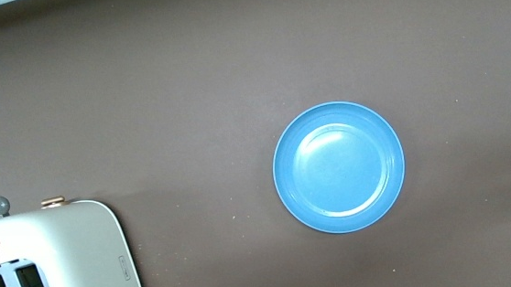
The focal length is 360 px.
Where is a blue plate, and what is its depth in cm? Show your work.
Position in the image: (338, 155)
Opposite edges: (292, 214), (384, 121)
Size in pixels = √((384 − 292)² + (214 − 121)²) = 131 px
Real size ≈ 19.7 cm
Distance from the camera = focal length × real size / size in pixels = 360 × 19.7 / 131 = 54.1 cm
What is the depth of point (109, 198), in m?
0.56
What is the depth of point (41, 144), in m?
0.55
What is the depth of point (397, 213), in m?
0.56
